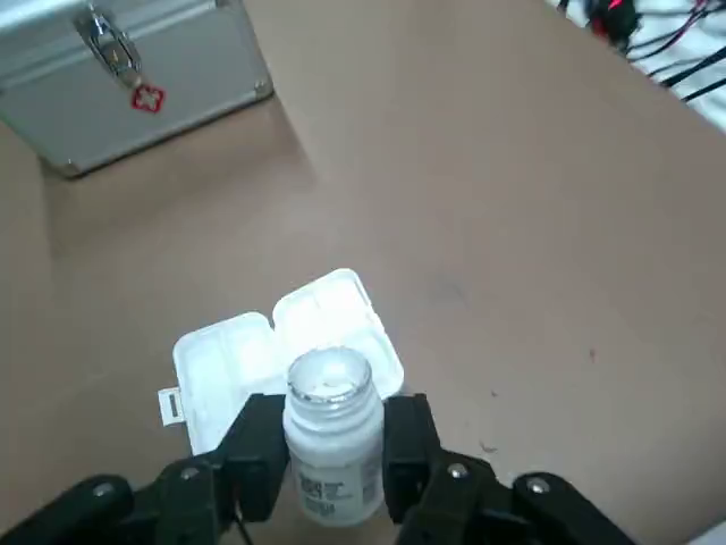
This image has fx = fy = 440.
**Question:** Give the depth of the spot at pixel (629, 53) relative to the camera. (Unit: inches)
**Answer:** 18.2 inches

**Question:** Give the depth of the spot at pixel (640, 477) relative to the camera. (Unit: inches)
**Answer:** 10.9 inches

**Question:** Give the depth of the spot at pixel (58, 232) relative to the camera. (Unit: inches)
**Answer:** 17.3 inches

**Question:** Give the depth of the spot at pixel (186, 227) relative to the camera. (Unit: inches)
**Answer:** 16.6 inches

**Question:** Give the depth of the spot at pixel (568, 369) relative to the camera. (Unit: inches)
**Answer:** 12.3 inches

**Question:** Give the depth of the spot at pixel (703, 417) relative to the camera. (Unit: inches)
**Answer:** 11.3 inches

